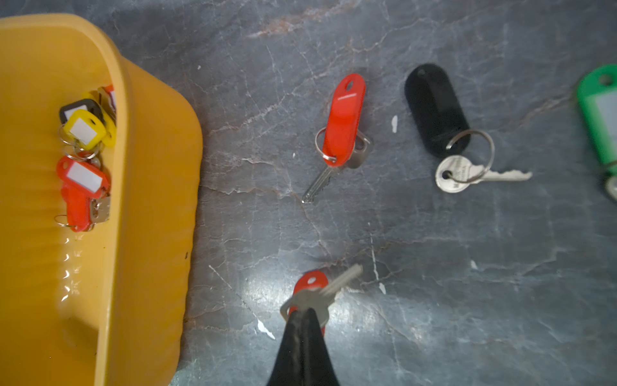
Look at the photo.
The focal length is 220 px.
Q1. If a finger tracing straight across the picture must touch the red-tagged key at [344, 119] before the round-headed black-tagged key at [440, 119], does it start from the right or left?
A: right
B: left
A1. B

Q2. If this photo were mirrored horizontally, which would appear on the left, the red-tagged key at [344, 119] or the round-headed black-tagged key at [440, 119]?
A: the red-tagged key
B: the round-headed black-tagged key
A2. B

